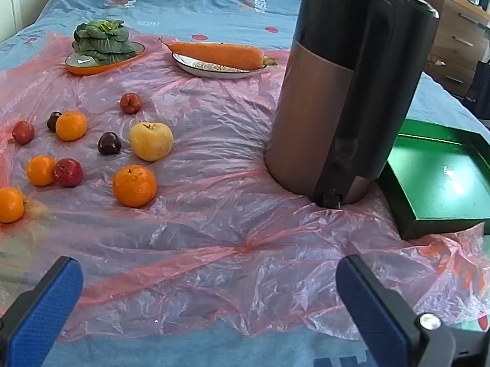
Operator: If this shot were printed on clear film and looked at from the back, would the kettle @ x=363, y=33 appear on the right or left of the orange @ x=133, y=181?
Robot: left
Operator: To crop away whatever lies beyond the orange @ x=133, y=181, on the side opposite the kettle @ x=363, y=33, which edge of the image would you trim, left or right?
Robot: left
Operator: With fake shallow focus locked on the nearest part of the scene, which of the kettle @ x=363, y=33 or the orange @ x=133, y=181 would look crisper?
Robot: the kettle
Operator: Which would a tape measure from the camera show a bigger reading for, the kettle @ x=363, y=33 or the orange @ x=133, y=181?
Robot: the orange
